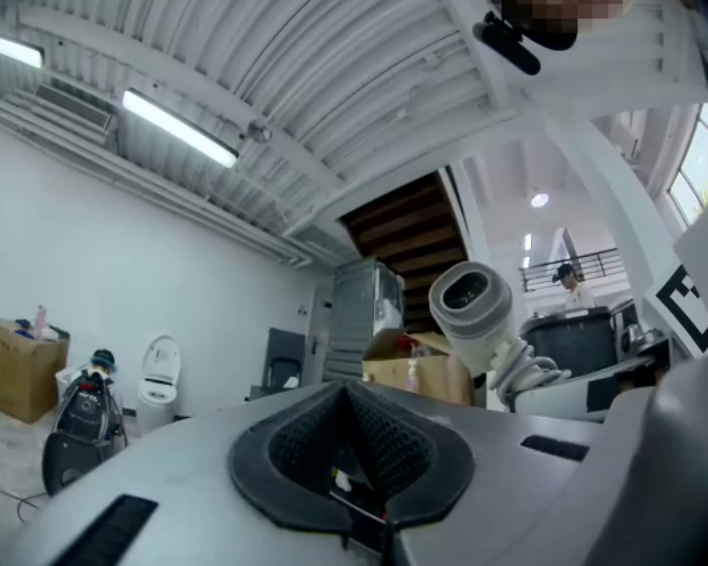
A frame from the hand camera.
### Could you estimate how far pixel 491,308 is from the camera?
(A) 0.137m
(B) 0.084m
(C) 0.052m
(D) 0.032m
A

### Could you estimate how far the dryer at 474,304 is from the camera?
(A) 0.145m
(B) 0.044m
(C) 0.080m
A

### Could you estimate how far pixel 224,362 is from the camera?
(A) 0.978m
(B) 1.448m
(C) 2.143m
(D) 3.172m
C

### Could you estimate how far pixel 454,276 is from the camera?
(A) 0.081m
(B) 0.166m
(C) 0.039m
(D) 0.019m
B

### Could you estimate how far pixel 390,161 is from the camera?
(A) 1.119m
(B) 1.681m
B

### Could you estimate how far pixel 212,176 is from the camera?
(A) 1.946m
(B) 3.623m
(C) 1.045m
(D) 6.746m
A

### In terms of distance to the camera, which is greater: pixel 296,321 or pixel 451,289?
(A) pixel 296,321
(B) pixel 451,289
A

